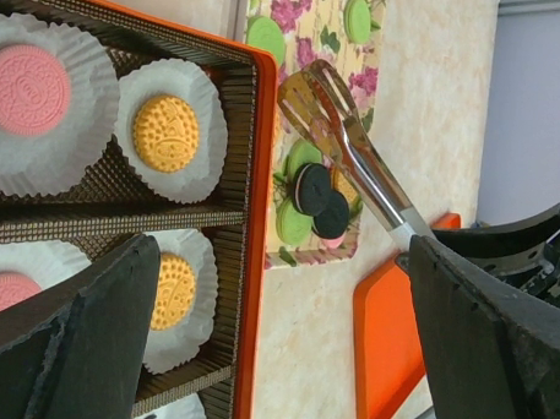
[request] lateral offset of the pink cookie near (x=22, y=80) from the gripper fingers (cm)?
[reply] Left: 13 cm.
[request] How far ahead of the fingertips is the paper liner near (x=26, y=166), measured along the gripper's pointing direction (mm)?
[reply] About 94 mm.
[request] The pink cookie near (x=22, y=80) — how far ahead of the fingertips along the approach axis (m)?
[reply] About 0.12 m.
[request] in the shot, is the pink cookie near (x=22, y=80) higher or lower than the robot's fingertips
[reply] Higher.
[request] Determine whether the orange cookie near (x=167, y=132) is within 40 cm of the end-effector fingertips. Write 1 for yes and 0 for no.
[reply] 1
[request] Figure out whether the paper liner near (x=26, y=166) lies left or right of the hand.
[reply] Left.
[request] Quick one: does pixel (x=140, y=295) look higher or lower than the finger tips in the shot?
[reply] Lower.
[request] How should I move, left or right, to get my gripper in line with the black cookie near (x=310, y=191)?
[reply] Right.
